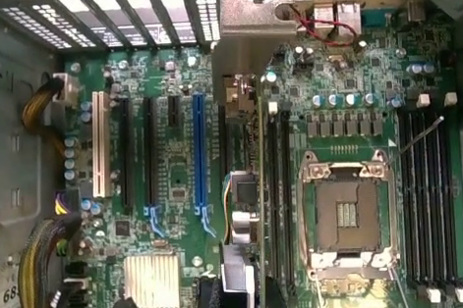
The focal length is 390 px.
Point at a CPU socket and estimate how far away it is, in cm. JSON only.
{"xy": [348, 215], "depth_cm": 30.8}
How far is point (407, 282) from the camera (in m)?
0.300
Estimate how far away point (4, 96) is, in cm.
25.9
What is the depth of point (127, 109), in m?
0.318
